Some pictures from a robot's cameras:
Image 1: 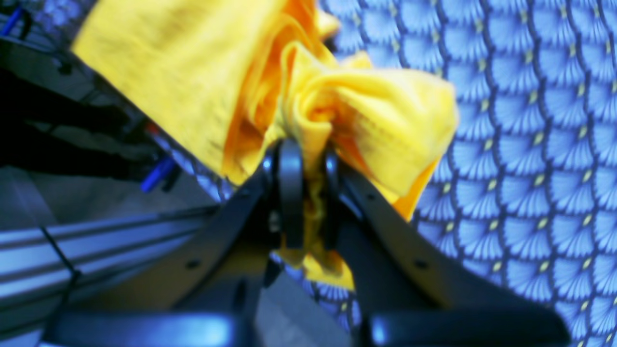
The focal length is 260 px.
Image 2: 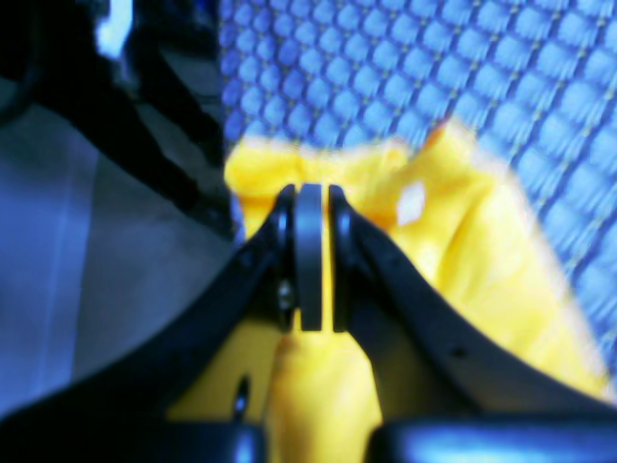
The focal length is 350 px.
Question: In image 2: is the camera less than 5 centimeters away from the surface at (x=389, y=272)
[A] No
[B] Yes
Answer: [A]

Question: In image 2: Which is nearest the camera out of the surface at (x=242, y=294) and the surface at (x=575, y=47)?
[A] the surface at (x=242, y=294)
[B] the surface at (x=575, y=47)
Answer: [A]

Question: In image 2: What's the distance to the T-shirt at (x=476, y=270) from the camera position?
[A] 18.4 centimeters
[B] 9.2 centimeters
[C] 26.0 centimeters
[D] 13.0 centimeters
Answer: [A]

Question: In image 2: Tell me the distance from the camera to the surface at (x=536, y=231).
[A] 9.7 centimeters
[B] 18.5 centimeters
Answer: [B]

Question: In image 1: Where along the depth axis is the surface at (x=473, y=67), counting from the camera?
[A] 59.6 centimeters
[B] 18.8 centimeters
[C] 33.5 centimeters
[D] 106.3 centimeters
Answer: [B]

